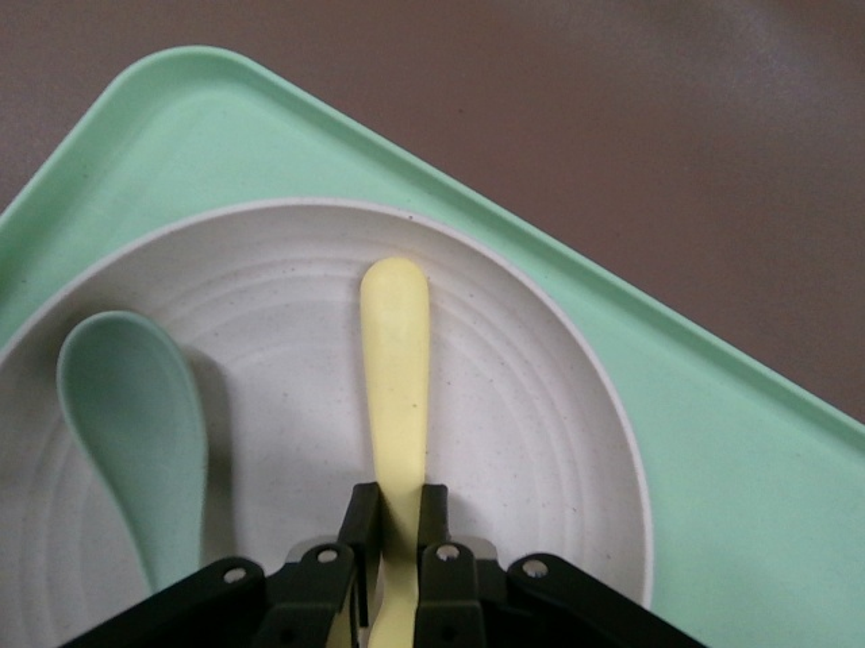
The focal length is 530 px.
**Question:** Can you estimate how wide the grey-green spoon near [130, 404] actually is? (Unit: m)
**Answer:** Looks like 0.033 m.

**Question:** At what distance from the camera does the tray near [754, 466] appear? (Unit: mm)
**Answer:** Its depth is about 187 mm.

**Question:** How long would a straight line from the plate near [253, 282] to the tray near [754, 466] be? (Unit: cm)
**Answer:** 18.7 cm

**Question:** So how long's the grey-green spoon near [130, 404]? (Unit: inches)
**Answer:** close to 2.8 in

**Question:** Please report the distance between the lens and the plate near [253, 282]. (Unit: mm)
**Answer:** Somewhere near 169 mm.

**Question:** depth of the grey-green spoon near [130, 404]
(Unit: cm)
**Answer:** That's 15.0 cm.

